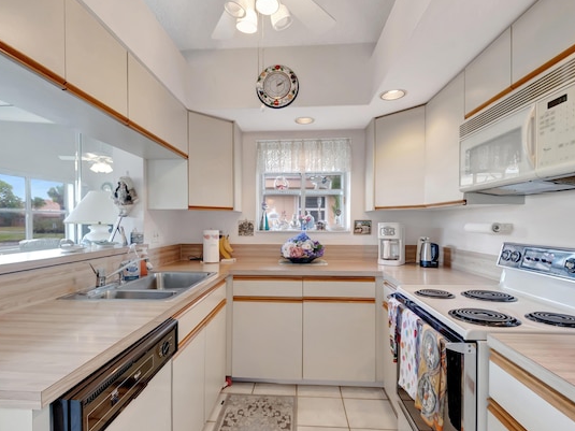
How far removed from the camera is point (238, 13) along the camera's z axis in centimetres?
119

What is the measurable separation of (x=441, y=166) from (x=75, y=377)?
6.79 ft

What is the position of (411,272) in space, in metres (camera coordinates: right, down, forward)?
(0.88, 0.41, 2.10)

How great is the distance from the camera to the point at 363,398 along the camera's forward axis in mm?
2072

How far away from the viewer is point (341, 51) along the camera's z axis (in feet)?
6.96

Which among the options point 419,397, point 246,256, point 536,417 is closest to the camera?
point 536,417

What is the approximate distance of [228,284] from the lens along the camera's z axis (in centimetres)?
214

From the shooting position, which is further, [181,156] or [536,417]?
[181,156]

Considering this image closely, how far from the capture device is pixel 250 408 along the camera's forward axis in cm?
191

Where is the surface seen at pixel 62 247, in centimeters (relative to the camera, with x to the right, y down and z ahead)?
(-138, 20, 169)

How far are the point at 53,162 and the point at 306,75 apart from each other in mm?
3602

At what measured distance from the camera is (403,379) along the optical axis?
140 centimetres

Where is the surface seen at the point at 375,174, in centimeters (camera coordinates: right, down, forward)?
(73, -34, 242)

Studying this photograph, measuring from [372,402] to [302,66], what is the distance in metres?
2.47

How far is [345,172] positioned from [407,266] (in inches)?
41.1

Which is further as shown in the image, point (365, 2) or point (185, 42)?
point (185, 42)

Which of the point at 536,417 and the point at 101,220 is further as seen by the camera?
the point at 101,220

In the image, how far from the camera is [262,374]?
216cm

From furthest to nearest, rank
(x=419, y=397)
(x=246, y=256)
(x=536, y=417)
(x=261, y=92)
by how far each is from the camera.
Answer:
(x=246, y=256) → (x=261, y=92) → (x=419, y=397) → (x=536, y=417)

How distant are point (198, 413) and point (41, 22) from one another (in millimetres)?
1866

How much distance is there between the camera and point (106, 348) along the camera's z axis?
0.77 meters

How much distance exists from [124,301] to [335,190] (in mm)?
2137

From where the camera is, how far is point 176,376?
1.25 metres
